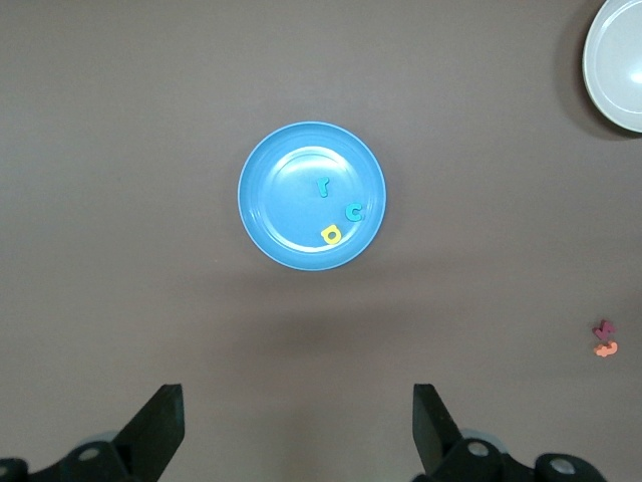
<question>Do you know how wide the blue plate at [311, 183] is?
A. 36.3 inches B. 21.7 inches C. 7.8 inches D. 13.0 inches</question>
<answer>C</answer>
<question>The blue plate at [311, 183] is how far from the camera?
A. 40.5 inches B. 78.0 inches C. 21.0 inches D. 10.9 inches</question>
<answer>C</answer>
